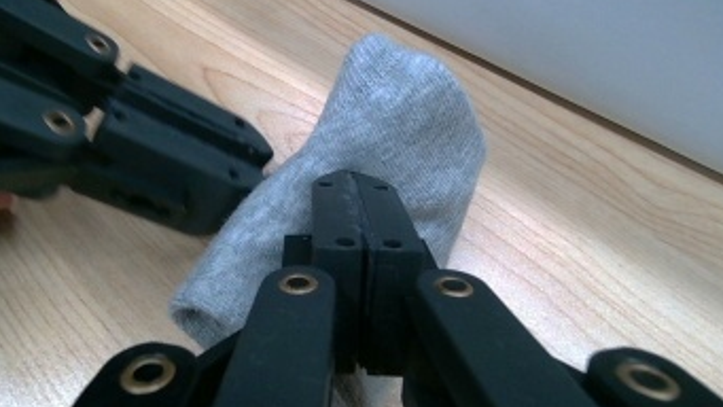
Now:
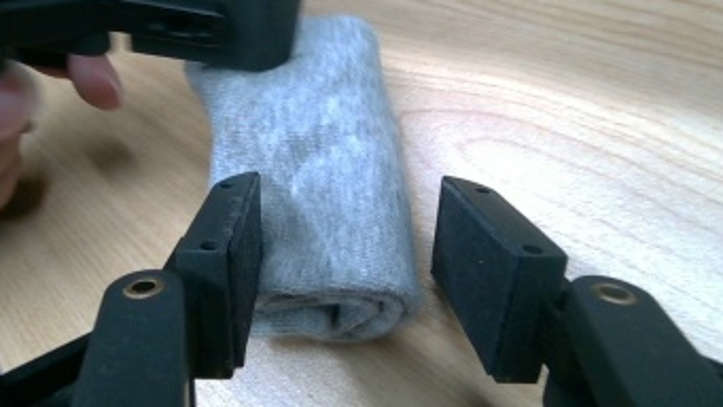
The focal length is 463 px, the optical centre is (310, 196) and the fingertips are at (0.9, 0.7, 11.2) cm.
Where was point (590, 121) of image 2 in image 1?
[528, 235]
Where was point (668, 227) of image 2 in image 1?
[580, 345]
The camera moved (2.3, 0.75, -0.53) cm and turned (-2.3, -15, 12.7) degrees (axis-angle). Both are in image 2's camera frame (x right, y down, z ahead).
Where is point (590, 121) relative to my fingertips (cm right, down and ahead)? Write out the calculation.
In image 1: (528, 235)
Lens distortion: small
With the camera's turn undone = (528, 235) rotated by (2.3, 15, -12.7) degrees = (702, 149)
Disparity in x = 702 - 590 = 112 px
Pixels from centre = 702 - 310 = 392 px
Depth = (focal length · move right - pixels from centre · move ahead) / disparity = (463 · 2.3 - 392 · (-0.53)) / 112 = (1064.9 - (-207.76)) / 112 = 1272.66 / 112 = 11.4 cm
Right of the camera = (x - centre x) · depth / focal length = (590 - 310) · 11.4 / 463 = 6.9 cm
Down from the camera = (y - centre y) · depth / focal length = (121 - 196) · 11.4 / 463 = -1.8 cm
From the fingertips = (right, down, depth) - fingertips = (6.9, -1.8, 11.4) - (0.9, 0.7, 11.2) = (6.0, -2.5, 0.2) cm
Between the fingers? no
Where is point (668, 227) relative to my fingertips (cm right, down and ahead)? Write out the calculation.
In image 1: (580, 345)
Lens distortion: small
With the camera's turn undone = (580, 345) rotated by (2.3, 15, -12.7) degrees = (805, 265)
Disparity in x = 805 - 668 = 137 px
Pixels from centre = 805 - 310 = 495 px
Depth = (focal length · move right - pixels from centre · move ahead) / disparity = (463 · 2.3 - 495 · (-0.53)) / 137 = (1064.9 - (-262.35)) / 137 = 1327.25 / 137 = 9.7 cm
Right of the camera = (x - centre x) · depth / focal length = (668 - 310) · 9.7 / 463 = 7.5 cm
Down from the camera = (y - centre y) · depth / focal length = (227 - 196) · 9.7 / 463 = 0.6 cm
From the fingertips = (right, down, depth) - fingertips = (7.5, 0.6, 9.7) - (0.9, 0.7, 11.2) = (6.6, -0.1, -1.5) cm
Between the fingers? no
